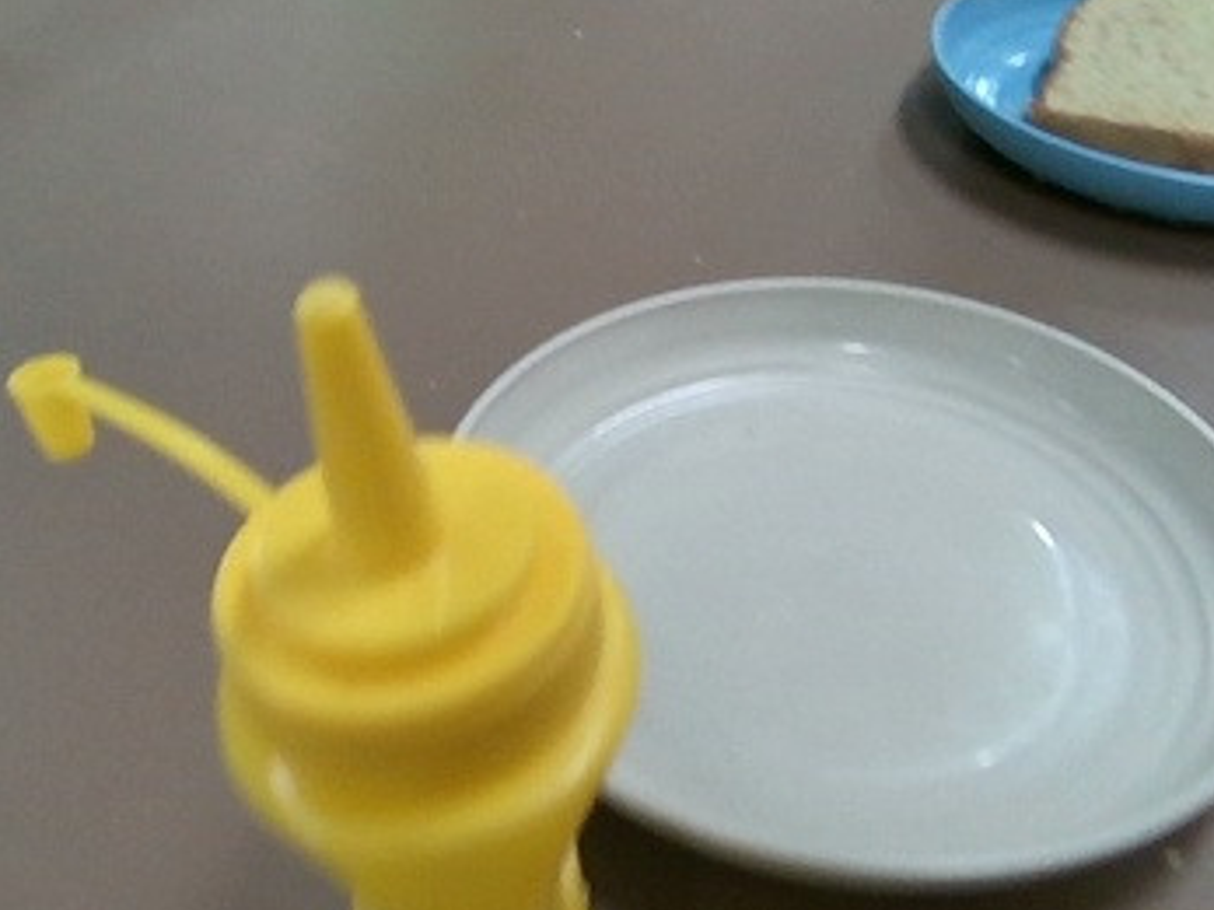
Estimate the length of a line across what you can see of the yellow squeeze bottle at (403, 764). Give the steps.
Actual span: about 4.1 cm
Edge pixels: (270, 823), (638, 662)
Span in the image = sqrt((638 - 270)^2 + (823 - 662)^2) = 402 px
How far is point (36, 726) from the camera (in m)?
0.306
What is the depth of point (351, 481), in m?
0.123
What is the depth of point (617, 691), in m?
0.138
